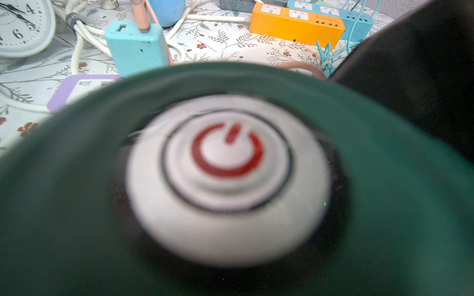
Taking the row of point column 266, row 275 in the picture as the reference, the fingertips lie above it.
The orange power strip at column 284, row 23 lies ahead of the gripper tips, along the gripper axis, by 26.9 cm.
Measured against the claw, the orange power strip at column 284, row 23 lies right.
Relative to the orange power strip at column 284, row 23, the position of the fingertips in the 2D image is lower.
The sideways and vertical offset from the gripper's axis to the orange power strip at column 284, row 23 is 9.8 cm right and 13.6 cm up.
